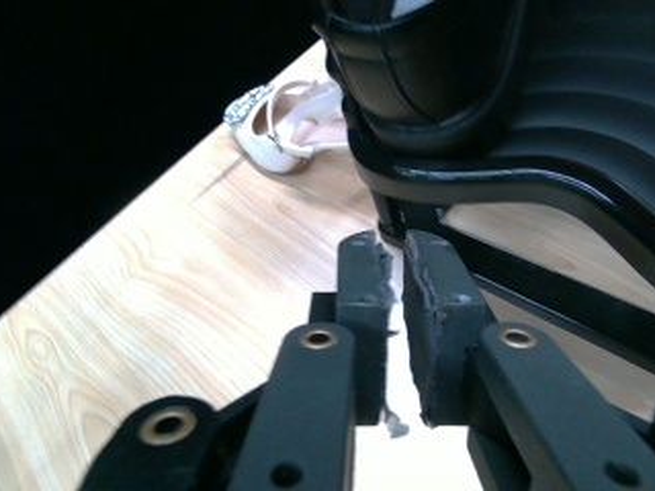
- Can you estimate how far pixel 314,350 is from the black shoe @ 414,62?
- 136 millimeters.
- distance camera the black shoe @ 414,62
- 167 millimeters.
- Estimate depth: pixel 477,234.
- 321 millimeters.
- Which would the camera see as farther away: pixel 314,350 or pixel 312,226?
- Pixel 312,226.
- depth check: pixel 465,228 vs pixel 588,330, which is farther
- Pixel 465,228.
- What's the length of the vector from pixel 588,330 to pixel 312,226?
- 221 millimeters.
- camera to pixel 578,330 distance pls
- 254 millimeters.
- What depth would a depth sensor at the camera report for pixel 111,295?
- 411 millimeters.
